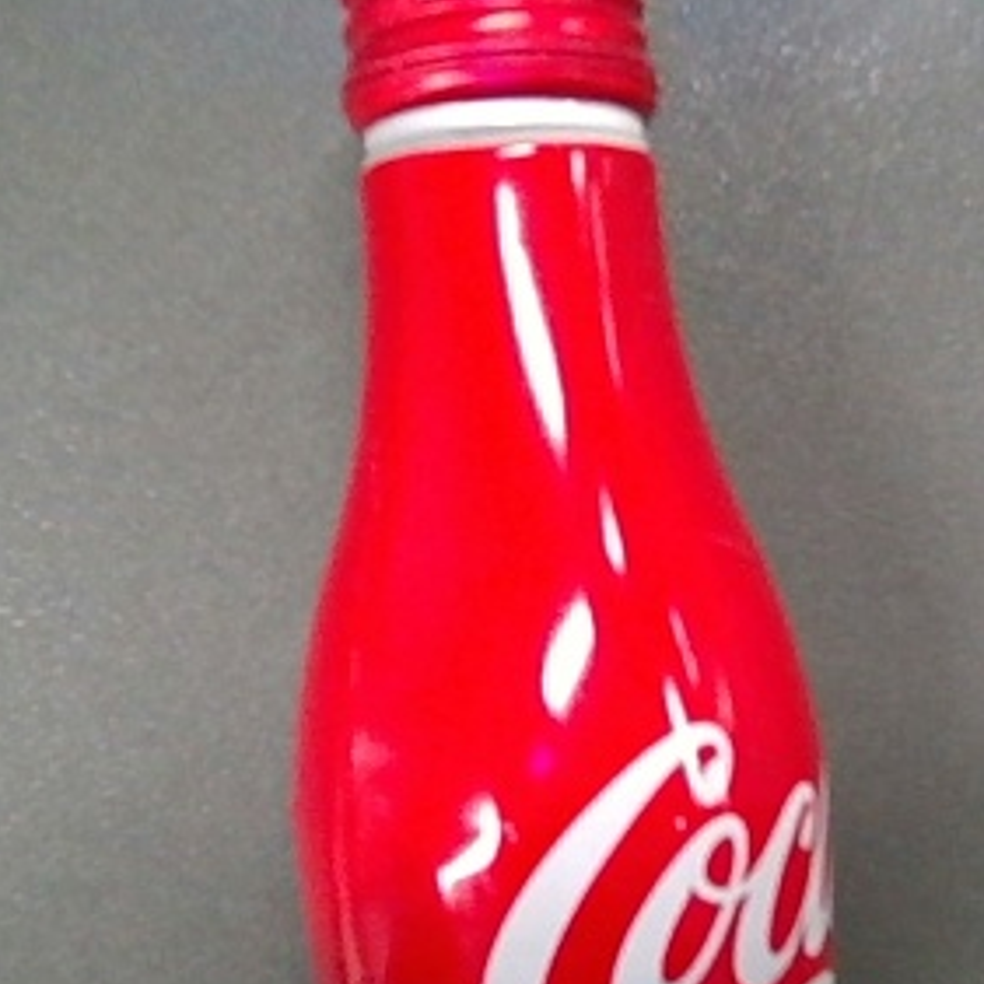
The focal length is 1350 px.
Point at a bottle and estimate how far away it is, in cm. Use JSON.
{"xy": [558, 747], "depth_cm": 10.8}
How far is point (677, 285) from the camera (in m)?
0.152
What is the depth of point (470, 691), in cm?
10.9
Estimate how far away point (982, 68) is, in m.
0.149
